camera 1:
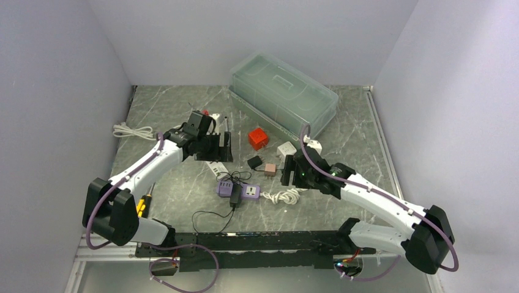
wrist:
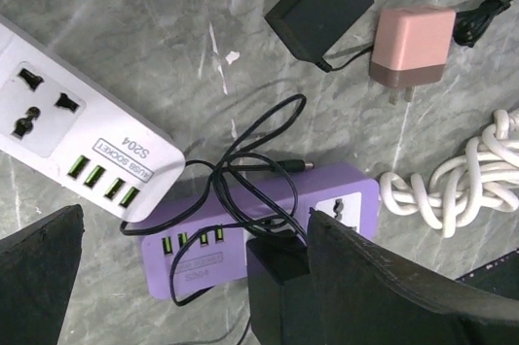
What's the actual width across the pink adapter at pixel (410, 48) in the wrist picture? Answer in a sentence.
In reality, the pink adapter at pixel (410, 48) in the wrist picture is 4.5 centimetres wide.

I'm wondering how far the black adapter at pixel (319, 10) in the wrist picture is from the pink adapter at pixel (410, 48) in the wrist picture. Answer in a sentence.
The black adapter at pixel (319, 10) in the wrist picture lies at a distance from the pink adapter at pixel (410, 48) in the wrist picture of about 6.6 centimetres.

